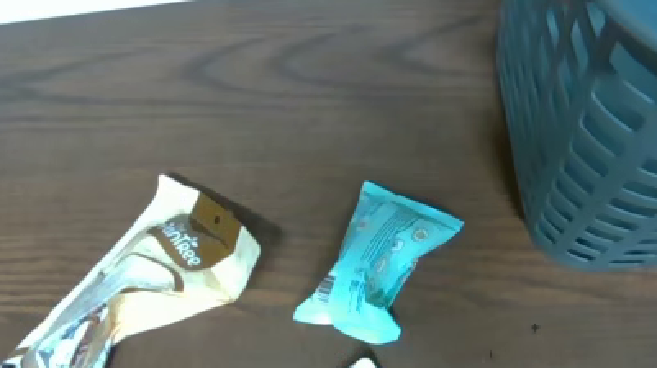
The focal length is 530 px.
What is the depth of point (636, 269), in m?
0.39
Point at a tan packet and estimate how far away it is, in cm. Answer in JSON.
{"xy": [174, 269], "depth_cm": 39.1}
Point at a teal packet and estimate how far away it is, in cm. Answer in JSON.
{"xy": [400, 228], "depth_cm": 39.1}
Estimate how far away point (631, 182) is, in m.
0.26
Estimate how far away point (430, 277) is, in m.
0.41
